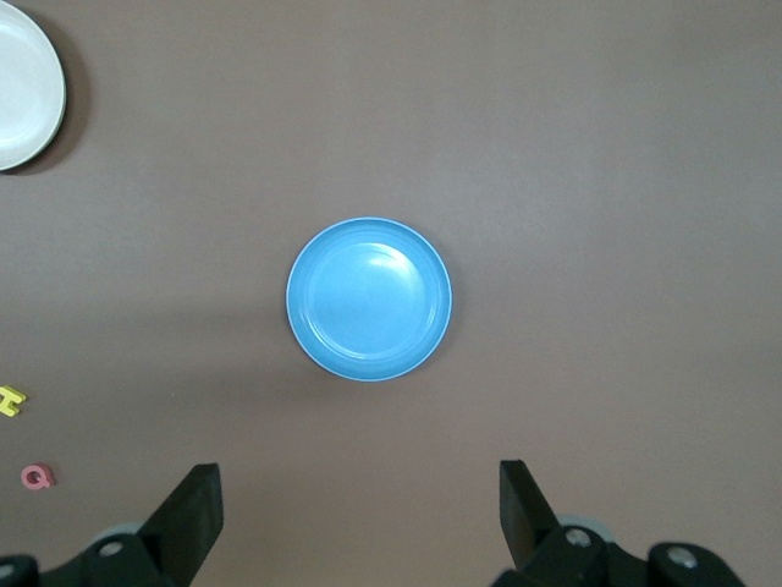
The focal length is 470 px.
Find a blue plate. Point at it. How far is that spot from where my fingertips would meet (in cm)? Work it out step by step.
Where the fingertips would meet: pixel (362, 467), depth ~ 16.4 cm
Blue plate: pixel (369, 300), depth ~ 58.3 cm
Ahead = object depth - fingertip depth = 58.3 - 16.4 = 41.9 cm
Right of the fingertips ~ -1.9 cm
Down from the fingertips ~ -5.4 cm
Total distance = sqrt(ahead**2 + right**2 + down**2) = sqrt(41.9**2 + (-1.9)**2 + (-5.4)**2) = 42.3 cm
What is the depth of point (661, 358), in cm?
59.4
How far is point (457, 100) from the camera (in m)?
0.567
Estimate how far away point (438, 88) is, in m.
0.566
